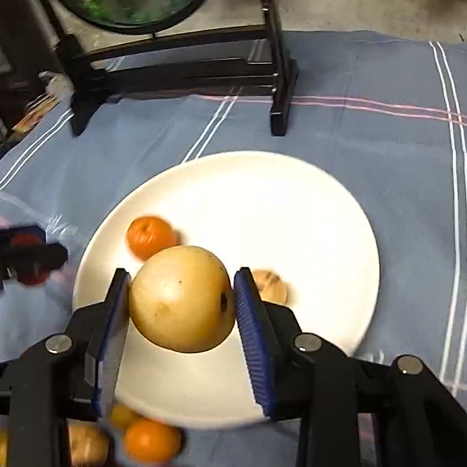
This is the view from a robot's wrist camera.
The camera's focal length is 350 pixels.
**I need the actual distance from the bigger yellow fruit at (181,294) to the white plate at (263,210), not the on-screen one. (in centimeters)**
23

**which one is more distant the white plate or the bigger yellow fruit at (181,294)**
white plate

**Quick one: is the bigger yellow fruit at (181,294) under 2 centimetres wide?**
no

